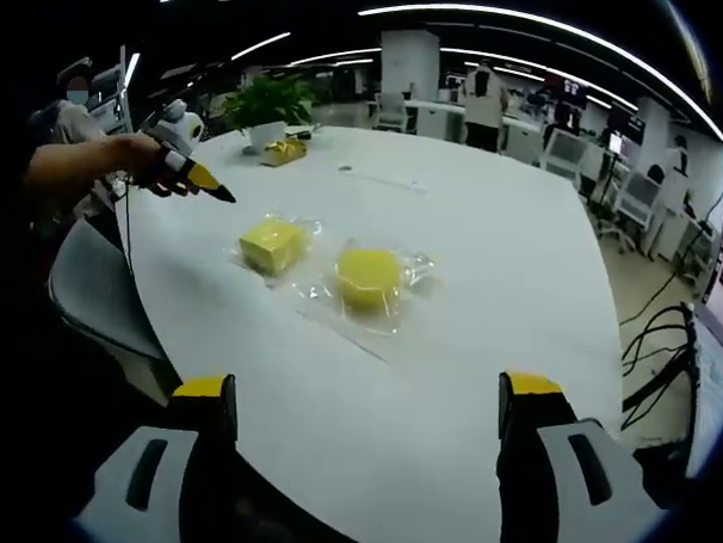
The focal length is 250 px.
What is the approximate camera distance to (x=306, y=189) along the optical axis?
22.84 inches

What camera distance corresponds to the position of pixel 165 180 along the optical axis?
289 millimetres

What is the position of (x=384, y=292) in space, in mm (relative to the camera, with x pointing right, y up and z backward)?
(26, -24, -283)

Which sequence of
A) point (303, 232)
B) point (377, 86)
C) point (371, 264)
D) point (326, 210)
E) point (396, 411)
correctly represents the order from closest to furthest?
1. point (396, 411)
2. point (371, 264)
3. point (303, 232)
4. point (326, 210)
5. point (377, 86)

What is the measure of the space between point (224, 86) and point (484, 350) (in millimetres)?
6263

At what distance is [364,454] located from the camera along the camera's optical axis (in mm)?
177

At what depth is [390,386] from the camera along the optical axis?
0.745 ft

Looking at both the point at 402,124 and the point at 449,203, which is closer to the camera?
the point at 449,203

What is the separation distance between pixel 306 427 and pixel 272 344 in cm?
10.5

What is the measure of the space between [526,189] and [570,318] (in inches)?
19.11

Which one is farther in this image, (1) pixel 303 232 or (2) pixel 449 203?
(2) pixel 449 203

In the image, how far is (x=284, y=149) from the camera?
725 millimetres

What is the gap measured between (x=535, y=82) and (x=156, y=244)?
664.4 cm

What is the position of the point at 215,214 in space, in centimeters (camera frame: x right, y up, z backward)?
(-34.6, 13.4, -51.5)

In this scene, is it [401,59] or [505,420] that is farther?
[401,59]

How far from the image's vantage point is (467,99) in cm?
196.5

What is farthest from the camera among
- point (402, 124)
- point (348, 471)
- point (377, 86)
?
point (377, 86)

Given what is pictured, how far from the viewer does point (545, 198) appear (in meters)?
0.56

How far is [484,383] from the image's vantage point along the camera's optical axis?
21.8 cm

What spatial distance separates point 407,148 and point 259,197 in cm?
58.0

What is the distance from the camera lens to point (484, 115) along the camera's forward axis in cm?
196.0

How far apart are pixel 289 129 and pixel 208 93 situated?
495.8cm

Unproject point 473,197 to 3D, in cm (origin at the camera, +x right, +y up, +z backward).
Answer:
(26.0, 17.2, -53.0)
